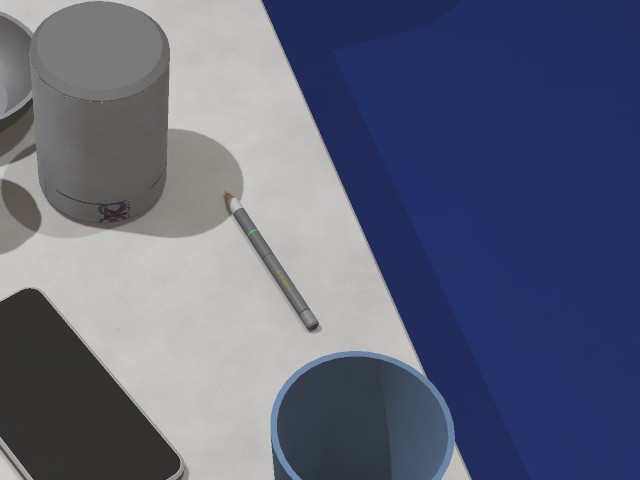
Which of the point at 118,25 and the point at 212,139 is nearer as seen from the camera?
the point at 118,25

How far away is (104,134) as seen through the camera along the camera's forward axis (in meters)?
0.81

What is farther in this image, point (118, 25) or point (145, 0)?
point (145, 0)

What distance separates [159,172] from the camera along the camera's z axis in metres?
0.87

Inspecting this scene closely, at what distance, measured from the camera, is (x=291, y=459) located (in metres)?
0.73

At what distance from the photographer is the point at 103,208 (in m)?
0.86

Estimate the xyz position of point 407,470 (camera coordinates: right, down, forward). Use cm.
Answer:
(4.2, 11.2, 73.8)

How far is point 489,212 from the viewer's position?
5.711 feet

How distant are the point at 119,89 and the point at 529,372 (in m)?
0.91

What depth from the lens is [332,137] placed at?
70.38 inches

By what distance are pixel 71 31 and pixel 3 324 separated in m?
0.16

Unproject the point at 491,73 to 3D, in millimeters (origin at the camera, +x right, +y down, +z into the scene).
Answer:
(211, -205, 1879)

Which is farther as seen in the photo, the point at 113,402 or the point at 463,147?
the point at 463,147

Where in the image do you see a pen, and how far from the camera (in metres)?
(271, 262), 0.859 metres

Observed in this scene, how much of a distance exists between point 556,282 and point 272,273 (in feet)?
2.89

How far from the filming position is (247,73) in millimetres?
957

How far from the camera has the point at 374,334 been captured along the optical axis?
0.84 metres

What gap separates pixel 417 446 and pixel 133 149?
23.2cm
